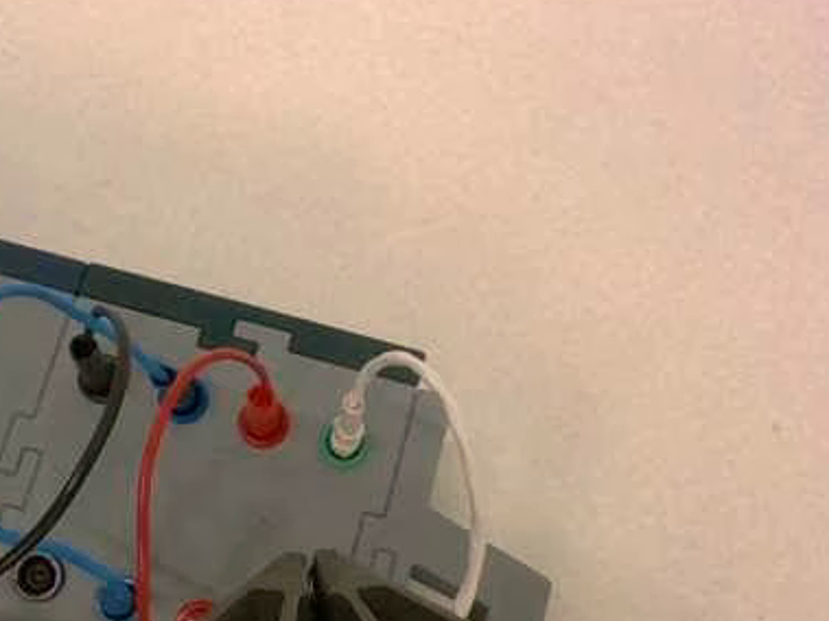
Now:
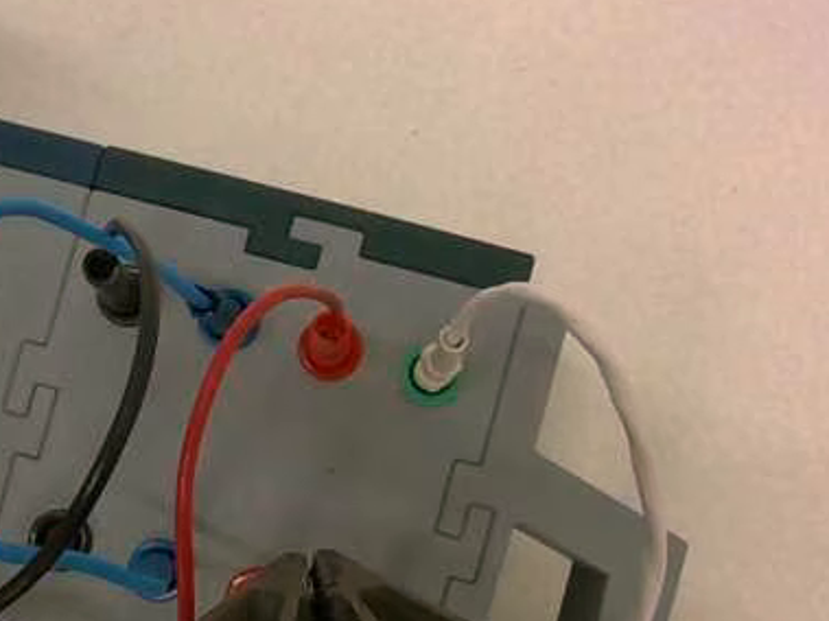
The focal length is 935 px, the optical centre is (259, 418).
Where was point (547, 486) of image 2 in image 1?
[438, 534]
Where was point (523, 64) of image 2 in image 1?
[430, 215]
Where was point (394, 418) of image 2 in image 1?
[314, 479]
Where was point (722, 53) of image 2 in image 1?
[589, 210]
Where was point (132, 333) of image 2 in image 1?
[102, 406]
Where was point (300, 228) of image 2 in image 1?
[241, 329]
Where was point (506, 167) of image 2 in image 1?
[417, 295]
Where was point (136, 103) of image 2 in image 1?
[112, 238]
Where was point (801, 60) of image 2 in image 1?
[651, 217]
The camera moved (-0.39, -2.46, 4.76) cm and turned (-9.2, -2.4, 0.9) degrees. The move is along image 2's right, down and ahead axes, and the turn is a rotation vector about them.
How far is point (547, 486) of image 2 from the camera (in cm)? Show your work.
Match in image 1: (438, 534)
Lens distortion: small
With the camera's turn undone = (438, 534) rotated by (9.2, 2.4, -0.9) degrees = (478, 380)
Shift in y = 380 - 486 = -106 px
Pixels from centre = 380 - 418 = -38 px
Depth = (focal length * move down - pixels from centre * move ahead) / shift = (935 * (-2.46) - (-38) * 4.76) / (-106) = (-2300.1 - (-180.88)) / (-106) = -2119.22 / (-106) = 20.0 cm
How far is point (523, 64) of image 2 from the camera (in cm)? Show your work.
Match in image 1: (430, 215)
Lens distortion: small
With the camera's turn undone = (430, 215) rotated by (9.2, 2.4, -0.9) degrees = (476, 45)
Shift in x = 476 - 523 = -47 px
Pixels from centre = 476 - 259 = 217 px
Depth = (focal length * move right - pixels from centre * move ahead) / shift = (935 * (-0.39) - 217 * 4.76) / (-47) = (-364.65 - 1032.92) / (-47) = -1397.57 / (-47) = 29.7 cm
